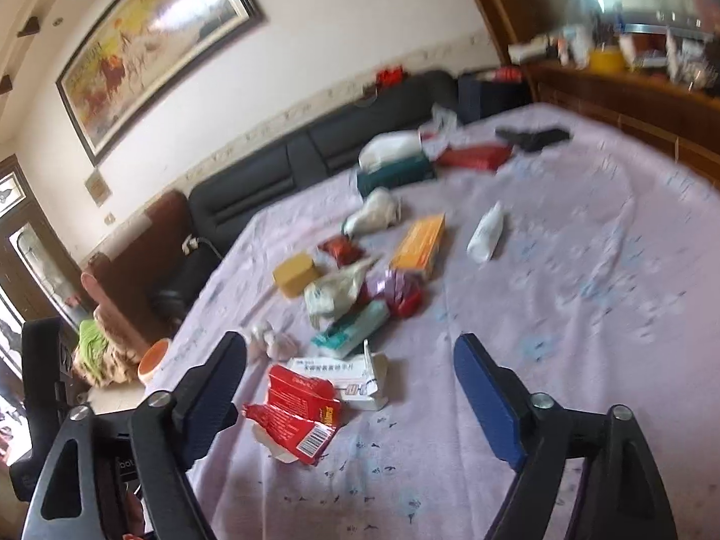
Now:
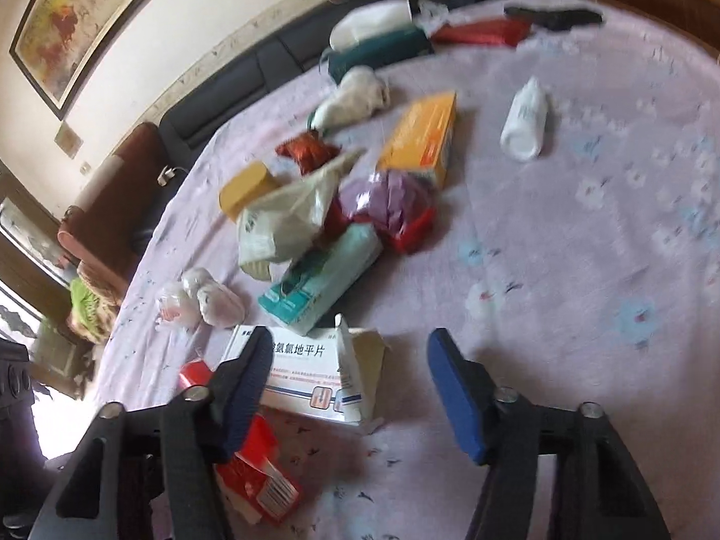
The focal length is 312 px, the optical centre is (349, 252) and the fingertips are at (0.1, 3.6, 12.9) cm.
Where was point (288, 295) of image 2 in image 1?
[332, 337]
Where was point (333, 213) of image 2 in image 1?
[362, 292]
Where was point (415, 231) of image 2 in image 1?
[410, 304]
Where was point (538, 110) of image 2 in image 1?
[492, 230]
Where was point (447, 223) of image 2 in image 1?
[429, 301]
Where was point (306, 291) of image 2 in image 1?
[345, 334]
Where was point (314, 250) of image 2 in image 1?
[349, 313]
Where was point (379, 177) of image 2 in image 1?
[390, 273]
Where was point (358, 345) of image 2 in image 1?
[374, 362]
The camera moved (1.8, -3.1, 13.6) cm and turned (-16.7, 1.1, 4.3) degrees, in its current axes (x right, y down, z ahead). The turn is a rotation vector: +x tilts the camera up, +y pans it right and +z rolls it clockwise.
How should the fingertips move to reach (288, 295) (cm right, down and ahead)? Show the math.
In image 1: (332, 337)
Lens distortion: too large to triangulate
Depth ≈ 17.8 cm
Right of the camera = (x − centre x) × depth / focal length = (288 − 349) × 17.8 / 312 = -3.5 cm
Down from the camera = (y − centre y) × depth / focal length = (295 − 252) × 17.8 / 312 = 2.5 cm
Offset = (right, down, depth) − fingertips = (-3.5, 2.5, 17.8) − (0.1, 3.6, 12.9) = (-3.6, -1.1, 4.9) cm
Between the fingers? no
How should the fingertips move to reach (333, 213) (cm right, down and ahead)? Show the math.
In image 1: (362, 292)
Lens distortion: small
With the camera's turn undone = (362, 292) rotated by (16.7, -1.1, -4.3) degrees = (356, 200)
Shift in x = 356 − 333 = 23 px
Pixels from centre = 356 − 349 = 7 px
Depth = (focal length × move right − pixels from centre × move ahead) / shift = (312 × 1.8 − 7 × 13.6) / 23 = (561.6 − 95.2) / 23 = 466.4 / 23 = 20.3 cm
Right of the camera = (x − centre x) × depth / focal length = (333 − 349) × 20.3 / 312 = -1.0 cm
Down from the camera = (y − centre y) × depth / focal length = (213 − 252) × 20.3 / 312 = -2.5 cm
Offset = (right, down, depth) − fingertips = (-1.0, -2.5, 20.3) − (0.1, 3.6, 12.9) = (-1.1, -6.1, 7.4) cm
Between the fingers? no
